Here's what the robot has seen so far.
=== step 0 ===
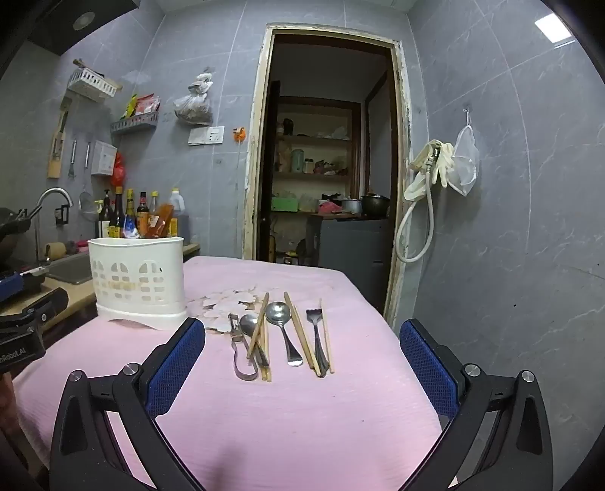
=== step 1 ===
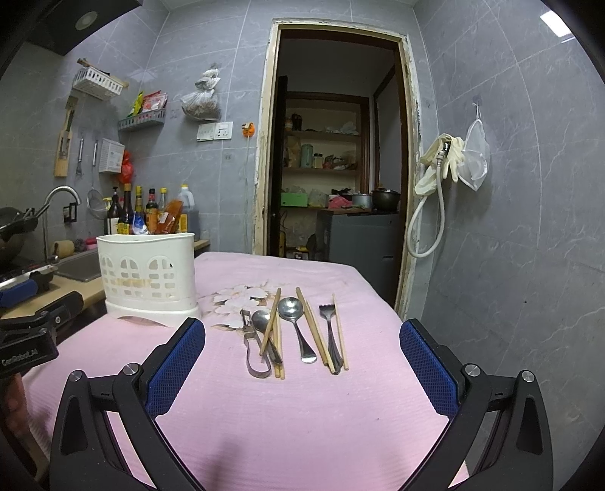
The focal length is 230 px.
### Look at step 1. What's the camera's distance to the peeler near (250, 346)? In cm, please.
26.9 cm

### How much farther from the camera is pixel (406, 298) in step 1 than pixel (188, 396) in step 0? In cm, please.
89.3 cm

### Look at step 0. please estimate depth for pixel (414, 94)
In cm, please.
88.4 cm

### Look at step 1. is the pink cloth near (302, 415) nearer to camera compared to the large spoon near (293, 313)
yes

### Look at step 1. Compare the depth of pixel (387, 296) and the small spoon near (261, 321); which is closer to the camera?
the small spoon near (261, 321)

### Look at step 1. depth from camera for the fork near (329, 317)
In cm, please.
34.7 cm

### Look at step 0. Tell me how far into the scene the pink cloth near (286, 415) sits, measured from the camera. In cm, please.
16.8 cm

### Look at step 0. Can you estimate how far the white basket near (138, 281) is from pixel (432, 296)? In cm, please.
105.2 cm

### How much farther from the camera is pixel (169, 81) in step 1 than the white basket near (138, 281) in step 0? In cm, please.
56.9 cm

